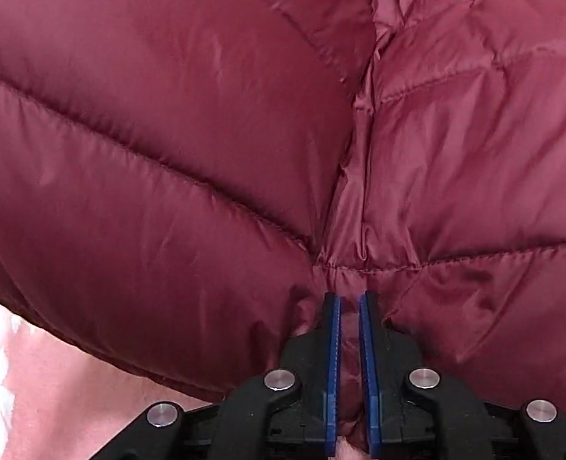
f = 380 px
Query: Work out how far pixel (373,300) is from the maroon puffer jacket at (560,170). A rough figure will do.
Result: 3 inches.
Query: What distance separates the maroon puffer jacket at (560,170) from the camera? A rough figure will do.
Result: 3 inches.
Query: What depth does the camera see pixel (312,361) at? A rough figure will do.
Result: 3 inches.
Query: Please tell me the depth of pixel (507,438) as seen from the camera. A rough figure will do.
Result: 2 inches.
